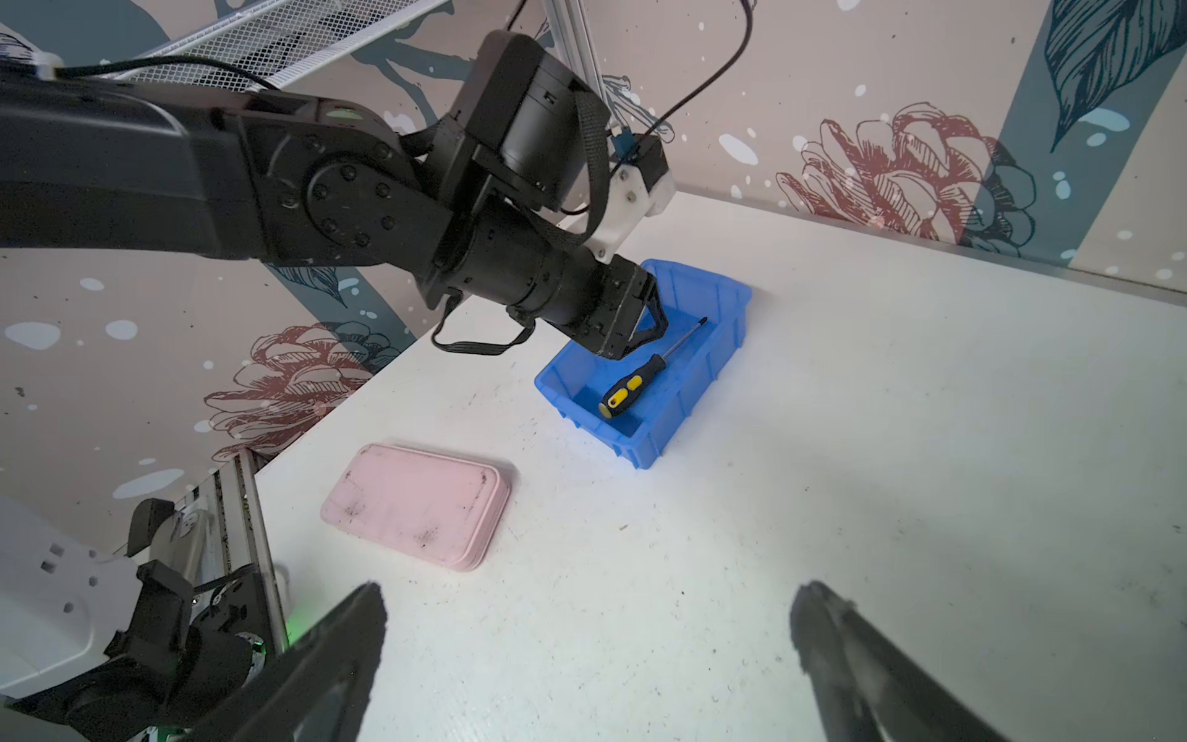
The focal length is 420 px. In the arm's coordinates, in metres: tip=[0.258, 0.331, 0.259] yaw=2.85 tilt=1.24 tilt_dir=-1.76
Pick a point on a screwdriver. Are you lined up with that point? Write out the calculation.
Screwdriver: at (632, 382)
Going straight down, the gripper lands at: (692, 719)
Offset right in the image ≈ -0.013 m
Offset up in the image ≈ 0.247 m
Image right, in the arm's axes = (cos(yaw), sin(yaw)) = (cos(2.85), sin(2.85)) = (-0.958, 0.287)
Image up, in the arm's axes = (-sin(yaw), cos(yaw)) = (-0.287, -0.958)
Move = offset right × image right + offset up × image up = -0.013 × (-0.958, 0.287) + 0.247 × (-0.287, -0.958) = (-0.058, -0.240) m
Target = tip + move = (0.258, 0.331) + (-0.058, -0.240) = (0.200, 0.091) m
Length of the move = √((-0.058)² + (-0.240)²) = 0.247 m
Lined up (within 0.02 m)? 0.247 ≥ 0.02, so no
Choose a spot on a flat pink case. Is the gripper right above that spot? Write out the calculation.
Flat pink case: at (418, 501)
Going straight down, the gripper lands at: (692, 719)
Offset right in the image ≈ -0.235 m
Offset up in the image ≈ 0.161 m
Image right, in the arm's axes = (cos(yaw), sin(yaw)) = (cos(2.85), sin(2.85)) = (-0.958, 0.287)
Image up, in the arm's axes = (-sin(yaw), cos(yaw)) = (-0.287, -0.958)
Move = offset right × image right + offset up × image up = -0.235 × (-0.958, 0.287) + 0.161 × (-0.287, -0.958) = (0.179, -0.222) m
Target = tip + move = (0.258, 0.331) + (0.179, -0.222) = (0.437, 0.109) m
Length of the move = √(0.179² + (-0.222)²) = 0.285 m
Lined up (within 0.02 m)? 0.285 ≥ 0.02, so no
